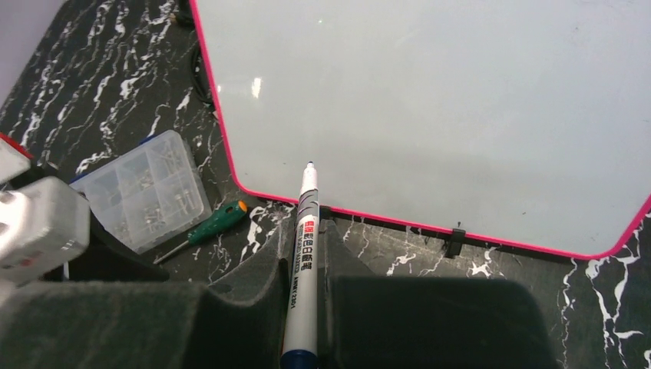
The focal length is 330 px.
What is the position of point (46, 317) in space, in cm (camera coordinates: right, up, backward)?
(-2.7, -1.2, -3.2)

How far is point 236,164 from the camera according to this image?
41.0 centimetres

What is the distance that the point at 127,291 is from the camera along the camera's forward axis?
33mm

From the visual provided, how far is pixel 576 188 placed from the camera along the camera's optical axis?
305mm

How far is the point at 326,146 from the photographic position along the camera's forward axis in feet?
1.129

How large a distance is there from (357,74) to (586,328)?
34.0cm

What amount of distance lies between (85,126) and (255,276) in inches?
24.64

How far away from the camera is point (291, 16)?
0.268 meters

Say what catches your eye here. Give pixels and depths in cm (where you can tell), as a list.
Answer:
- green screwdriver (207,227): 43.0 cm
- white marker (302,269)
- clear parts box (142,188)

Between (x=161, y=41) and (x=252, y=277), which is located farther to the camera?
(x=161, y=41)

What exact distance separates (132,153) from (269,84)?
0.866 feet

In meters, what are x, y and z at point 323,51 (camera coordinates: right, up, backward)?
(-0.002, 0.115, -0.280)

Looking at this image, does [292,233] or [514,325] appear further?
[292,233]

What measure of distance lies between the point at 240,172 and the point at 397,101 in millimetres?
216

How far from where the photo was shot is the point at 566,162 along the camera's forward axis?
0.296 meters

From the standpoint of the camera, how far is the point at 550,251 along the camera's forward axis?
1.110ft

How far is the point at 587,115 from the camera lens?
26.8 centimetres

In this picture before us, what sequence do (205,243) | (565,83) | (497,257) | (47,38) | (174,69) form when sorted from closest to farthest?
(565,83), (497,257), (205,243), (174,69), (47,38)
